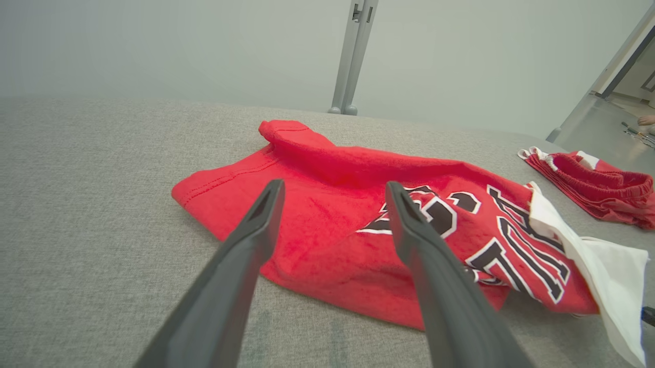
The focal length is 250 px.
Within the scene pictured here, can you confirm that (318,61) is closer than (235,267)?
No

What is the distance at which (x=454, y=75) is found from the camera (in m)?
0.742

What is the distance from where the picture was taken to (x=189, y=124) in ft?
0.976

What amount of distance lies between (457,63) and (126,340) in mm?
869

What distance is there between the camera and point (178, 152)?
0.824ft

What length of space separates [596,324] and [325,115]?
37.5cm

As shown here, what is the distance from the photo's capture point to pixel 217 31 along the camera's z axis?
1.781 feet

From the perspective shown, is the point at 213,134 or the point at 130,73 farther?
the point at 130,73

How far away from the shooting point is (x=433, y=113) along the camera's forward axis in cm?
81.7

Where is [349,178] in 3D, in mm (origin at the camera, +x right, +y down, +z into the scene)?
(21, 3, 238)

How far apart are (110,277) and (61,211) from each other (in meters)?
0.077

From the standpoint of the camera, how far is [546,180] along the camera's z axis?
1.143 ft

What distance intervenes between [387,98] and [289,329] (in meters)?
0.710

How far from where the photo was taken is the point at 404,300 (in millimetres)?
158

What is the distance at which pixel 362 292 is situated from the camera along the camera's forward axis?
0.513 feet

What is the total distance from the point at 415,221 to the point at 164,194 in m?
0.207

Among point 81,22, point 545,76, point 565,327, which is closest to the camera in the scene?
point 565,327

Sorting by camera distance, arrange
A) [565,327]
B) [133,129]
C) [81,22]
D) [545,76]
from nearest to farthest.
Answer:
[565,327] → [133,129] → [81,22] → [545,76]

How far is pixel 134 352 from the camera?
0.418 ft

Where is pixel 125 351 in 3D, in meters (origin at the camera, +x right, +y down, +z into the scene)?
(-0.108, 0.095, 0.127)

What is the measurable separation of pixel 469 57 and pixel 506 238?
0.734 m

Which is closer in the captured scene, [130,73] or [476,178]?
[476,178]

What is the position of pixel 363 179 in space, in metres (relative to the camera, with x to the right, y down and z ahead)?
(0.034, 0.005, 0.236)
